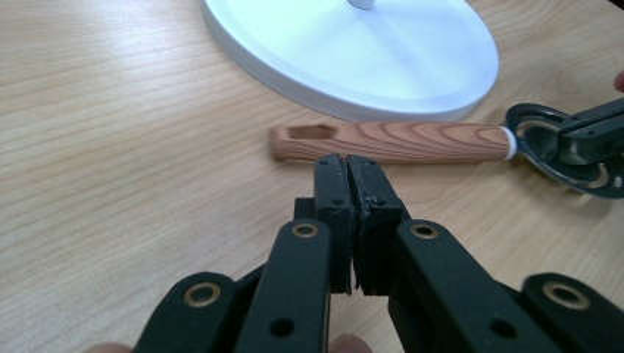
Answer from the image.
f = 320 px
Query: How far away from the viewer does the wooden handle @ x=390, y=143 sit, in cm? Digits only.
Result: 14.2
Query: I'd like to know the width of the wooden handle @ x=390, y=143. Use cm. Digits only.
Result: 1.9
